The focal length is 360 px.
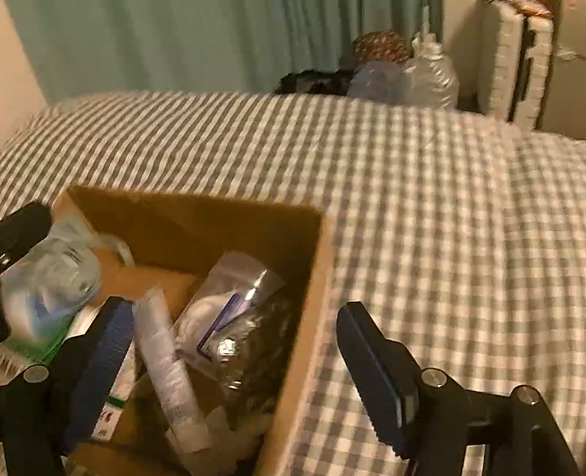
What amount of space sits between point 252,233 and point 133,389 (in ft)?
0.47

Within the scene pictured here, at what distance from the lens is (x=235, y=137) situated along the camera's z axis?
0.42m

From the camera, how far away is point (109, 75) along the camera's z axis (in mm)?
780

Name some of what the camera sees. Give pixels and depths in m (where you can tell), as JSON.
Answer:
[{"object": "clear plastic bag", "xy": [247, 331]}, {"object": "brown cardboard box", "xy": [312, 285]}, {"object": "white tube", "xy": [170, 373], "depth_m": 0.202}]

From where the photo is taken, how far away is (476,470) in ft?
0.59

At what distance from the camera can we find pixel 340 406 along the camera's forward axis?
0.23 m

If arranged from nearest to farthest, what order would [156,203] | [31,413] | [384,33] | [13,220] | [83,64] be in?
[31,413]
[13,220]
[156,203]
[83,64]
[384,33]

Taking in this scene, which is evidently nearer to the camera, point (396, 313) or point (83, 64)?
point (396, 313)

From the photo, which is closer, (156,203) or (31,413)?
(31,413)

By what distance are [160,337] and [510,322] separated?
0.26 meters

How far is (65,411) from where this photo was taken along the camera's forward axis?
0.205 ft

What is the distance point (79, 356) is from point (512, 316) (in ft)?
0.95

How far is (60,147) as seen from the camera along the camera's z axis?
42.0 cm

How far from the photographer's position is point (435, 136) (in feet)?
1.20

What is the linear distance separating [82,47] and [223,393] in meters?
0.86

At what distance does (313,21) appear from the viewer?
1749mm

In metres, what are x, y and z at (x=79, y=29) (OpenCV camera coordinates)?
(-0.502, -0.508, 0.637)

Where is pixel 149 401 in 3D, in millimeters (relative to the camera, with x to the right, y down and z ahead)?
(-95, 117, 216)
